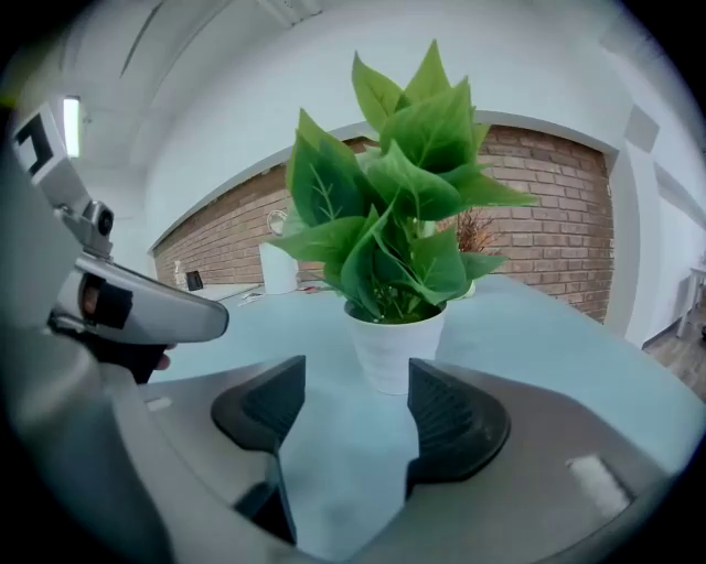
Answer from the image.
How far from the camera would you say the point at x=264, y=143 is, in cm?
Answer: 64.5
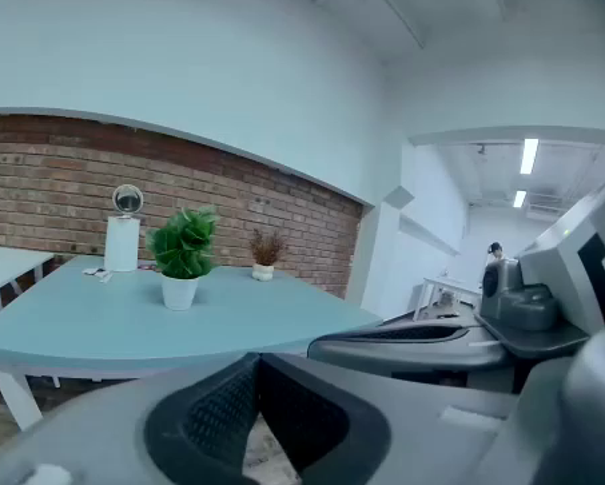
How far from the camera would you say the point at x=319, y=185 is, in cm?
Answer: 145.9
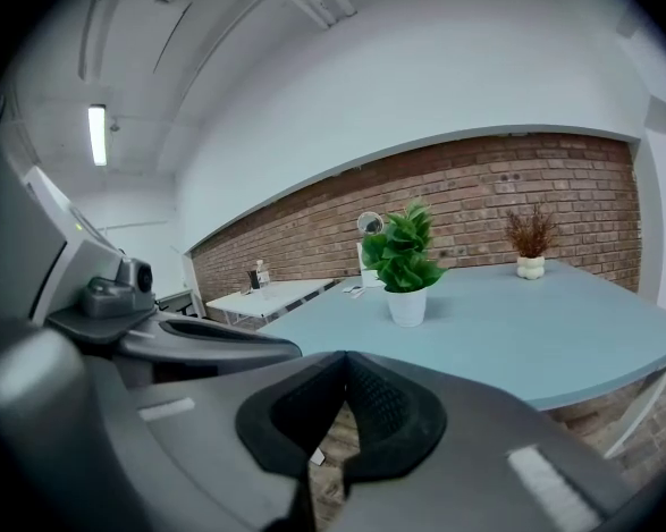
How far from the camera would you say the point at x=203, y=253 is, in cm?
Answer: 238.3
